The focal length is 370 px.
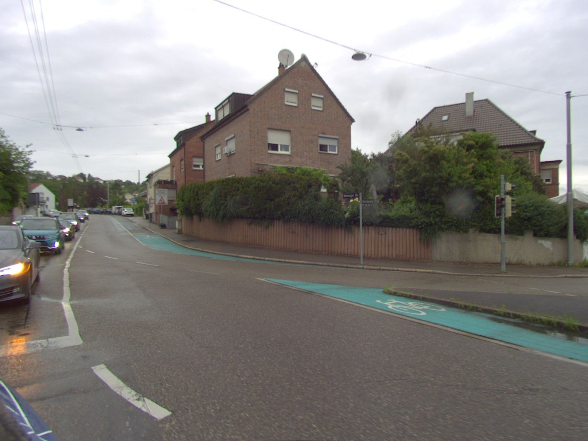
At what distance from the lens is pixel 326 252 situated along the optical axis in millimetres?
19377

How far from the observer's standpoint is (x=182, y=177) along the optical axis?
39.9 m

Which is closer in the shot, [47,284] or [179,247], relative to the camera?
[47,284]

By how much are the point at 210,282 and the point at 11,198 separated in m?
52.4

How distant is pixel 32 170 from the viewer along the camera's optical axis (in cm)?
5024

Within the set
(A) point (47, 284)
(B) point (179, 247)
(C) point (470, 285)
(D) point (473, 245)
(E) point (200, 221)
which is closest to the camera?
(A) point (47, 284)

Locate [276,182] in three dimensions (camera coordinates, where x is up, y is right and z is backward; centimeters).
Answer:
(202, -96, -2007)

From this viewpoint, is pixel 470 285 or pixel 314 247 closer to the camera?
pixel 470 285

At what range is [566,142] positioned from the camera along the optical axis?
1856cm

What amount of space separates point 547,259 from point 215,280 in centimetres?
1723

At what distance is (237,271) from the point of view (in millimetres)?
12911

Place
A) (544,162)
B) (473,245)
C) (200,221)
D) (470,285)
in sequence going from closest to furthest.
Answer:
(470,285) → (473,245) → (200,221) → (544,162)

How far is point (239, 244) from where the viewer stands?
22.2 meters

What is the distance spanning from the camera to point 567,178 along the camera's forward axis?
61.2 ft

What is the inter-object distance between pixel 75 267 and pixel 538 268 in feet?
65.7

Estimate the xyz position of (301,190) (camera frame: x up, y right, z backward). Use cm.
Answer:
(153, 43, -1947)

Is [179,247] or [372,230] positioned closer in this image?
[372,230]

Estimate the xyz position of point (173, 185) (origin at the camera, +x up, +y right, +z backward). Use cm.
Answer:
(399, -1404, -4327)

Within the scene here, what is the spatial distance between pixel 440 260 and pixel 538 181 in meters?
11.0

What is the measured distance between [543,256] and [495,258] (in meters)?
2.82

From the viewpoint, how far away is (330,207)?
62.1 feet

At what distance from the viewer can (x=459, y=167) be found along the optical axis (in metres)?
17.0

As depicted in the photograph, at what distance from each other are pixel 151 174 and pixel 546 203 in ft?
155
